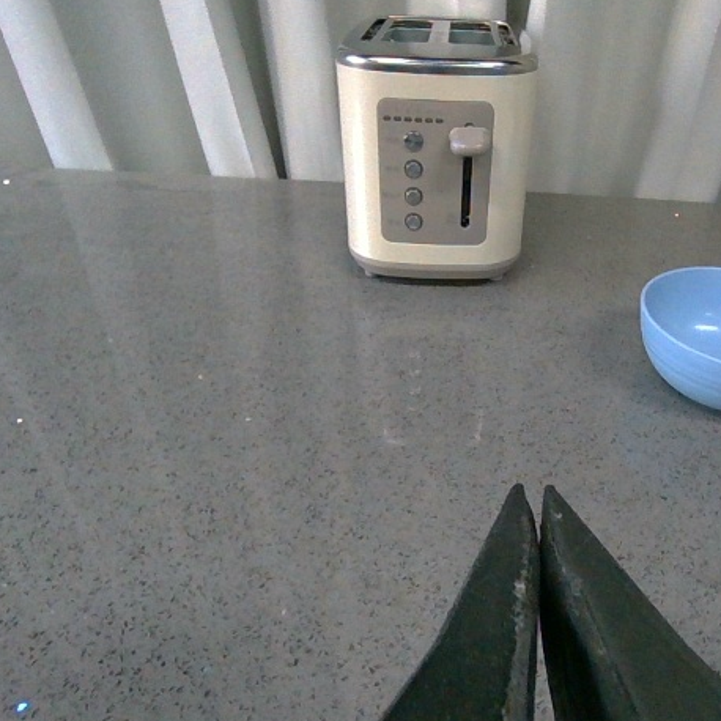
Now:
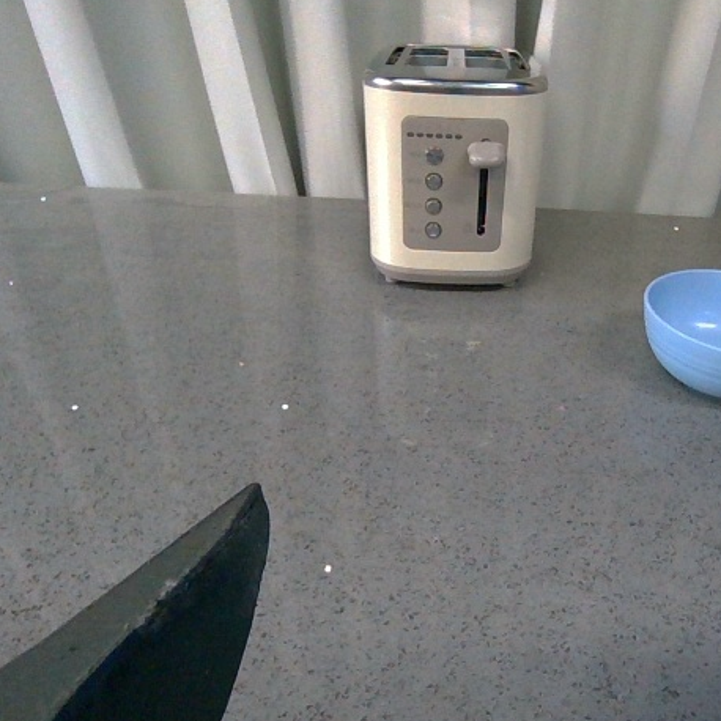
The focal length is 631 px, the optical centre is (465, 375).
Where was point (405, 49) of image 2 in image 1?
[386, 21]
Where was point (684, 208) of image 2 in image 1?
[685, 192]
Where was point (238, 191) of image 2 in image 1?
[214, 173]
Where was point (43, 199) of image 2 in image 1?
[5, 181]
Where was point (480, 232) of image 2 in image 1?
[465, 223]
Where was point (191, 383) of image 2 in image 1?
[148, 391]
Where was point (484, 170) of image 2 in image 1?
[467, 158]
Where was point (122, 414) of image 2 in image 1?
[70, 428]
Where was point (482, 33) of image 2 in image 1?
[471, 3]
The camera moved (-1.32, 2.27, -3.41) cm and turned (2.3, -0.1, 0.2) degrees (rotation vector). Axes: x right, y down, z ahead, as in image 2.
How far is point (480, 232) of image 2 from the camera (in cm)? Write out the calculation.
In image 1: (465, 223)
Lens distortion: small
Without the rotation = (465, 223) rotated by (-2.3, 0.1, -0.2) degrees = (466, 250)
Shift in y = 250 - 232 = 18 px
Pixels from centre = 250 - 375 = -125 px
Depth = (focal length * move down - pixels from centre * move ahead) / shift = (631 * 2.27 - (-125) * (-3.41)) / 18 = (1432.37 - 426.25) / 18 = 1006.12 / 18 = 55.9 cm
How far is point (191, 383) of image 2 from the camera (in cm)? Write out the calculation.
In image 1: (148, 391)
Lens distortion: small
Without the rotation = (148, 391) rotated by (-2.3, 0.1, -0.2) degrees = (149, 417)
Shift in x = 149 - 191 = -42 px
Pixels from centre = 149 - 465 = -316 px
Depth = (focal length * move right - pixels from centre * move ahead) / shift = (631 * (-1.32) - (-316) * (-3.41)) / (-42) = (-832.92 - 1077.56) / (-42) = -1910.48 / (-42) = 45.5 cm
